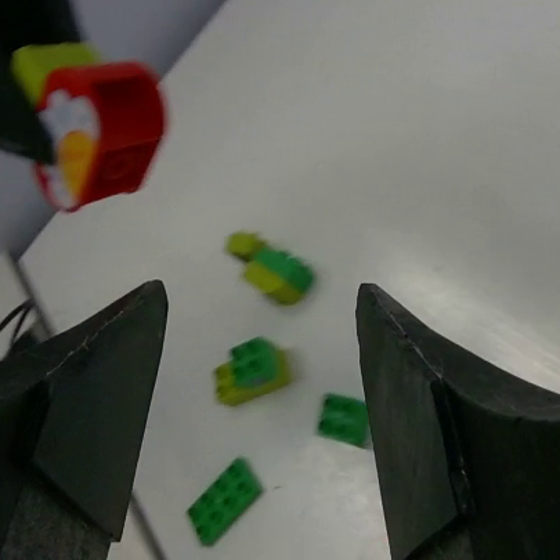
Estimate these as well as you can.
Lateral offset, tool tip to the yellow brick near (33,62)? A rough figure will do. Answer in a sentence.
It comes to 9 cm left.
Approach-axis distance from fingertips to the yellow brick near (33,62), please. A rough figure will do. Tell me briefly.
About 10 cm, forward only.
